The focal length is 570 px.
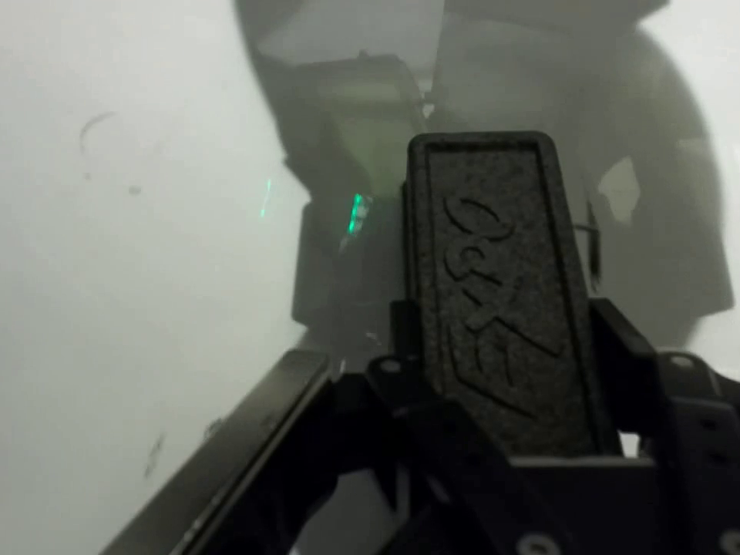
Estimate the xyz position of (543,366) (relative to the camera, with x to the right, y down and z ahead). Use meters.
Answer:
(0.045, 0.023, 0.144)

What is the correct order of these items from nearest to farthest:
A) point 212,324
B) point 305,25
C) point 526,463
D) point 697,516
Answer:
point 697,516, point 526,463, point 212,324, point 305,25

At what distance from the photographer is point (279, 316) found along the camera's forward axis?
20.0cm

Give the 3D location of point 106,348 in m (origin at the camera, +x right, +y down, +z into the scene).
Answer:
(-0.089, 0.024, 0.198)

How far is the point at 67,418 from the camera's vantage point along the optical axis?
0.190 metres

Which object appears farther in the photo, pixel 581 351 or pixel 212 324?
pixel 212 324

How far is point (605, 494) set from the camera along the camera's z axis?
86 mm

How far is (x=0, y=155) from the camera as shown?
22.9cm

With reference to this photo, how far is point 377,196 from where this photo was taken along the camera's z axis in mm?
217

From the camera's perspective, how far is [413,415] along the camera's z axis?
0.098 meters

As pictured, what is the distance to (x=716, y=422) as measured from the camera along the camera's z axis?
0.307 feet

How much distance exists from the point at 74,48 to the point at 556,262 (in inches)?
8.67

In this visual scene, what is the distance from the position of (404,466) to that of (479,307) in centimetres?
6.0

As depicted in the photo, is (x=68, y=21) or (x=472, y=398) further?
(x=68, y=21)

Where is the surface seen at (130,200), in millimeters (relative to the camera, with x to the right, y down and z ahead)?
(-90, -29, 219)

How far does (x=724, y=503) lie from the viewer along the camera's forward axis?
0.073 meters

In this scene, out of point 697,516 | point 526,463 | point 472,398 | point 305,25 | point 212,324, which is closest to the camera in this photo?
point 697,516

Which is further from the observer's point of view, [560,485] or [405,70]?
[405,70]

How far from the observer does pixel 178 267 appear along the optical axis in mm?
208

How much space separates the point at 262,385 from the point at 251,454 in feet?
0.073

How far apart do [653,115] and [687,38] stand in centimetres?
4.6

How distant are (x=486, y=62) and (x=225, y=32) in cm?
11.3

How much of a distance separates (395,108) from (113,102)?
0.114 m
